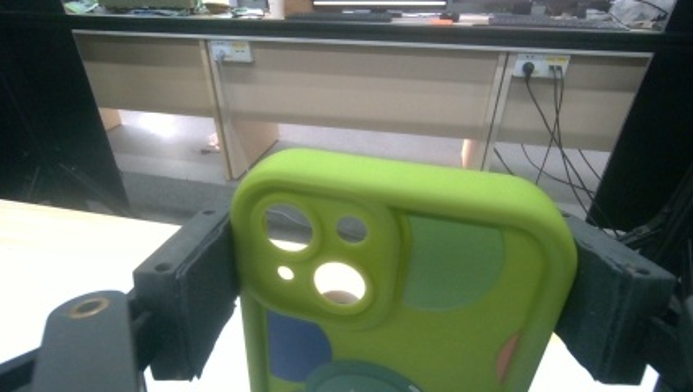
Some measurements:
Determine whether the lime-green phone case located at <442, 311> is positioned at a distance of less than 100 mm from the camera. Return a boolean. True
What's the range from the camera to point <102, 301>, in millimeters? I'd say 65 mm.
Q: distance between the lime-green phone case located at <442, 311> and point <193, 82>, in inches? I'd say 67.9 in.
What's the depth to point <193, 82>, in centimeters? Around 156.5 cm.
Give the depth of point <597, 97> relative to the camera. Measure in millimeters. That's 1271 mm.
